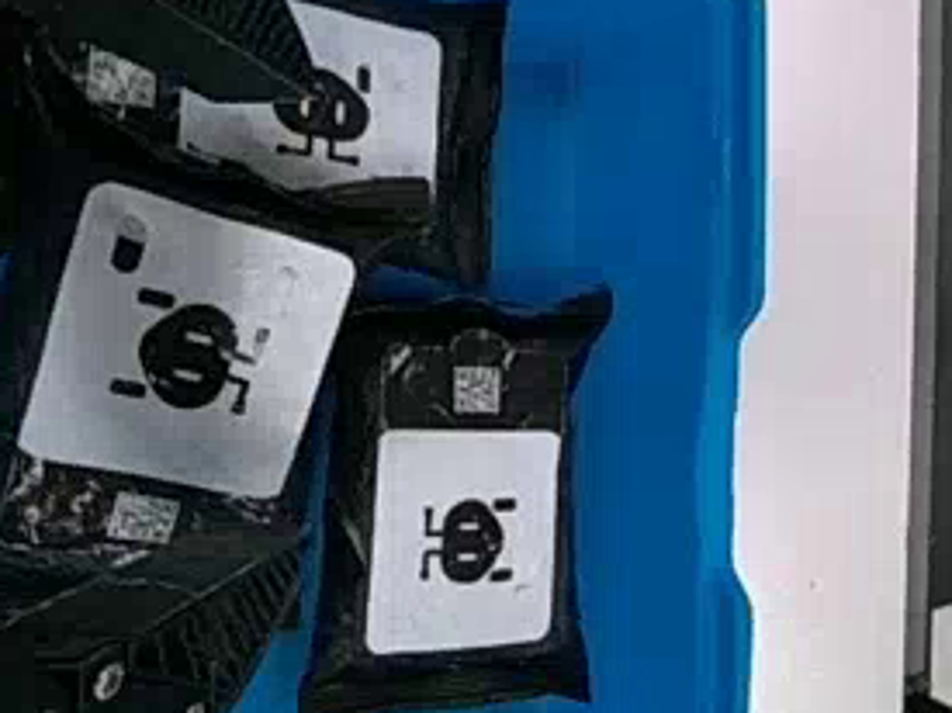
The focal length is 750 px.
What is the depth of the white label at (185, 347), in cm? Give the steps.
Real size ≈ 6.5 cm
Endpoints: (146, 476), (226, 218)
Size in the image = √((226 - 146)² + (476 - 218)²) = 270 px
Depth = focal length · real size / size in the image = 750 · 6.5 / 270 = 18.1 cm
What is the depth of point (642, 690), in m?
0.237
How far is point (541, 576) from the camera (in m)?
0.226
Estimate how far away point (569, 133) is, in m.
0.274
